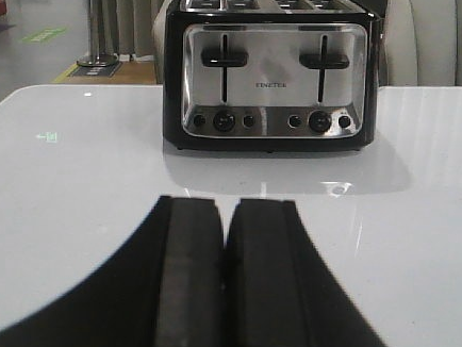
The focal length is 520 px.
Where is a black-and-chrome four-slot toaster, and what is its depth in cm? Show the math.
Pixel: (273, 70)
Edges: (165, 68), (376, 73)
Span in pixels = √((376 − 165)² + (73 − 68)²) = 211 px
True span ≈ 25.0 cm
Distance = focal length × true span / span in pixels = 520 × 25.0 / 211 = 61.6 cm
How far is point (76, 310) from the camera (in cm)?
7.5
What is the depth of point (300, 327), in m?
0.08
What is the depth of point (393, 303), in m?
0.39
